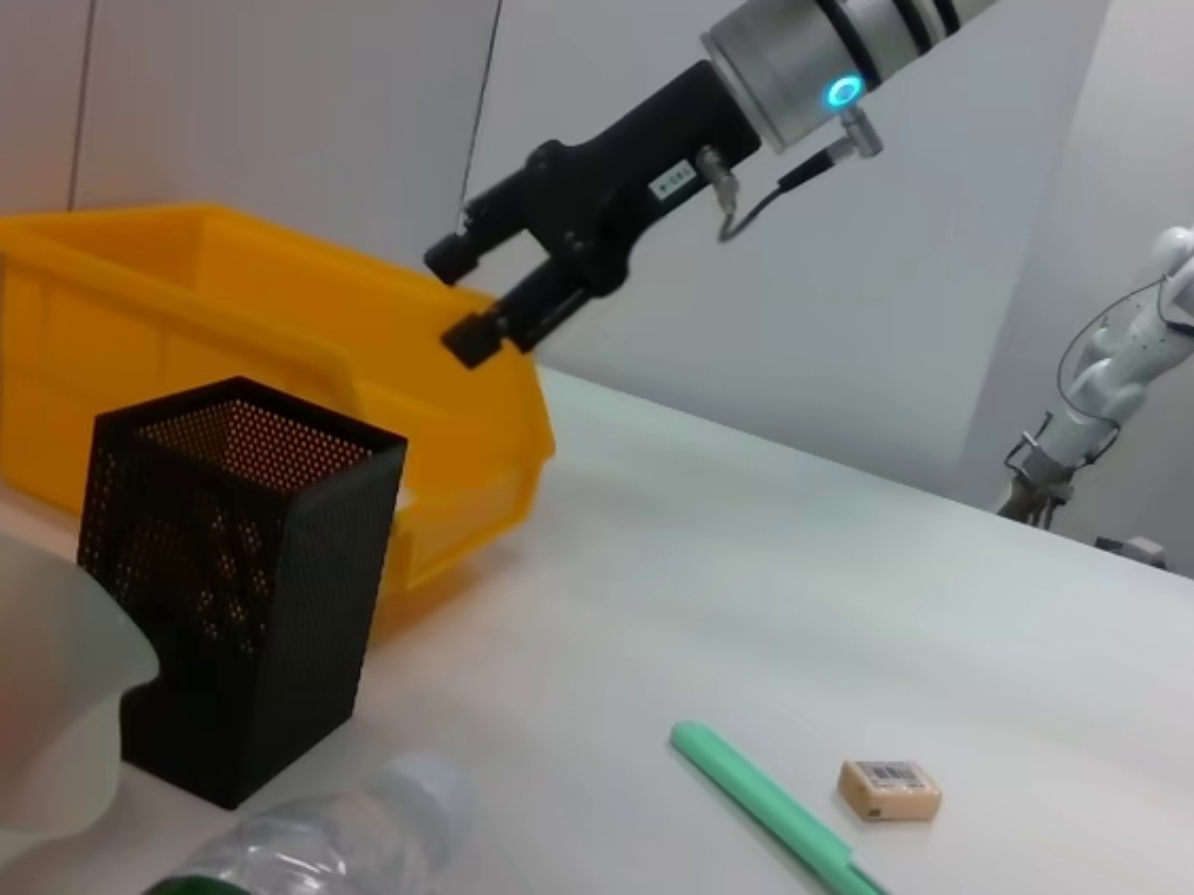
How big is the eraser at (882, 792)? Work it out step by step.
Physical size ≈ 3.7 cm
Edge pixels: (840, 792), (940, 792)
Apparent size = 940 - 840 = 100 px
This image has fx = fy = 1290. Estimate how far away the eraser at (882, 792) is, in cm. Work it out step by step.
Depth = focal length · physical size / apparent size = 1290 · 3.7 / 100 = 47.7 cm
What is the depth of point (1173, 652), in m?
0.711
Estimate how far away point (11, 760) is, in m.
0.373
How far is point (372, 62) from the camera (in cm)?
79.1
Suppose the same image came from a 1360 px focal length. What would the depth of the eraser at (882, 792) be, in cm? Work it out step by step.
Depth = focal length · physical size / apparent size = 1360 · 3.7 / 100 = 50.3 cm
